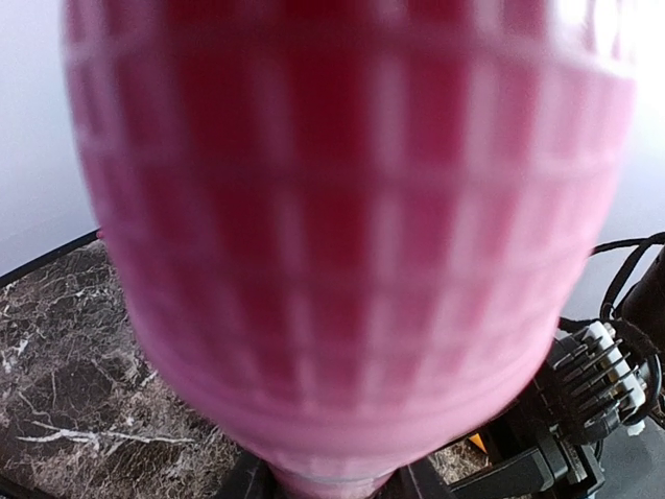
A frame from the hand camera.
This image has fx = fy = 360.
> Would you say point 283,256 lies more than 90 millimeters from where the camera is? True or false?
false
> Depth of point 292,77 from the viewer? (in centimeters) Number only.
3.1
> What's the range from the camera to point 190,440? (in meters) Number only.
0.283
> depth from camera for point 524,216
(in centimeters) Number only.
3.8
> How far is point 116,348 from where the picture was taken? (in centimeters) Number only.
31.6
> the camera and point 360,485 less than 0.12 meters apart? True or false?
true
